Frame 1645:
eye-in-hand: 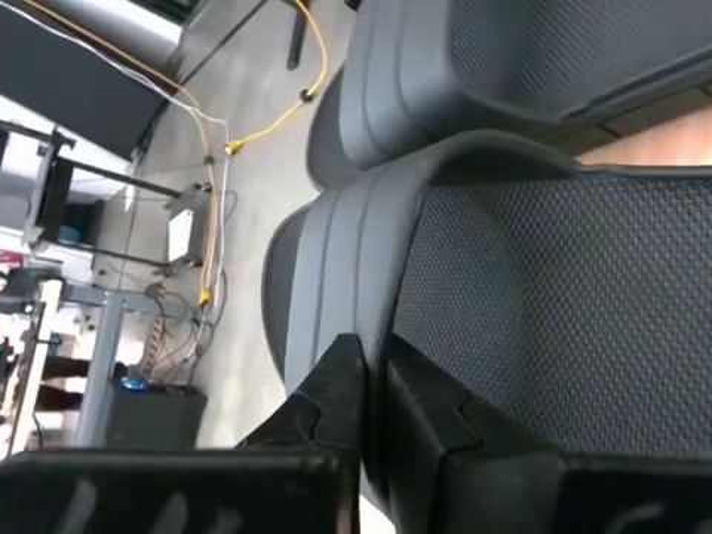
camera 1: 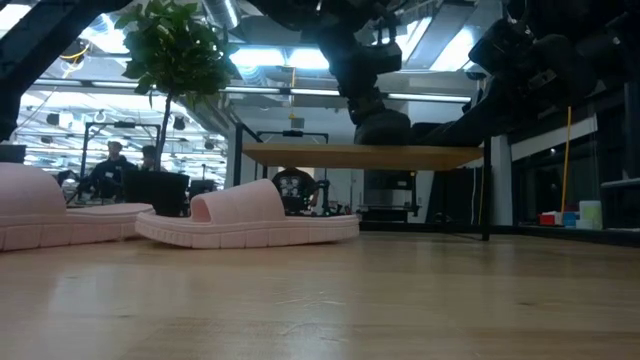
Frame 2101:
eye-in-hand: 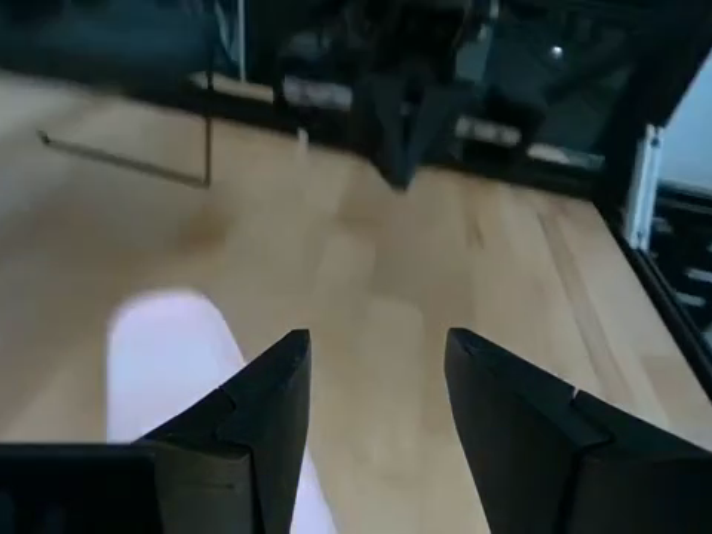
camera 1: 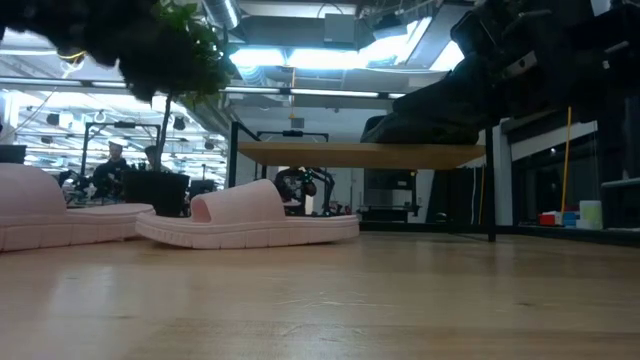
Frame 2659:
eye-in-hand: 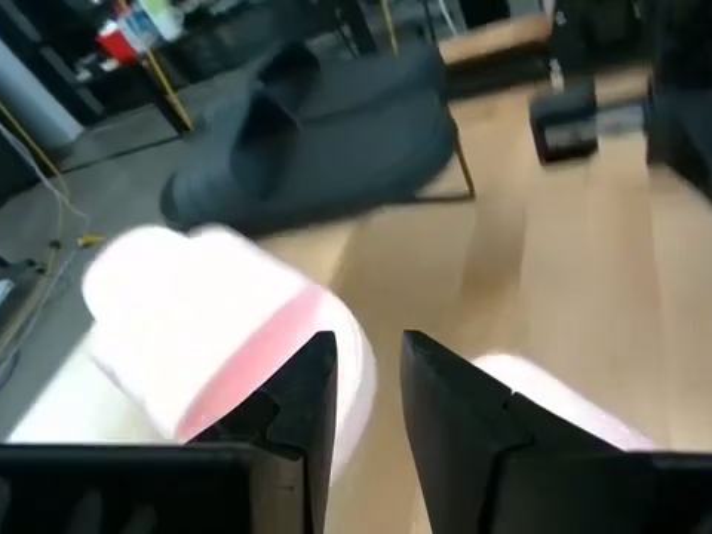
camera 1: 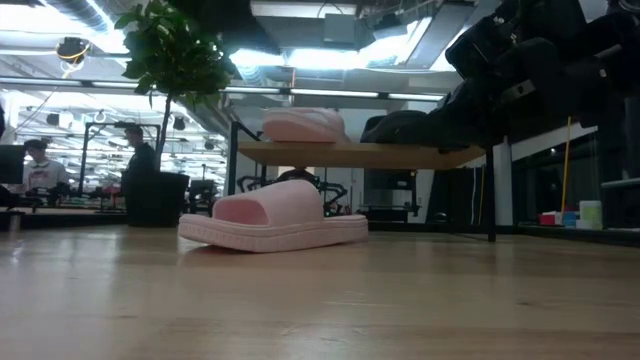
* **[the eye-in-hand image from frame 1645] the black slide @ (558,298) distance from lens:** 0.4 ft
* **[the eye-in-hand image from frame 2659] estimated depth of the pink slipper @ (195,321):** 0.7 ft
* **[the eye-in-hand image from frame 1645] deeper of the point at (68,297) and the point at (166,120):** the point at (166,120)
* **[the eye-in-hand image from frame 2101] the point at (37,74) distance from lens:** 0.9 ft
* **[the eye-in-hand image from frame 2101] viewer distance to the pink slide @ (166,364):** 0.9 ft
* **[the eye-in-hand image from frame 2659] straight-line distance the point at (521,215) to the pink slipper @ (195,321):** 1.1 ft
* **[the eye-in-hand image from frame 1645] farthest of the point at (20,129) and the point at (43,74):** the point at (43,74)
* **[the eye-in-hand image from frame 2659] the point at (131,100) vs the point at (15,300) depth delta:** 5.1 ft
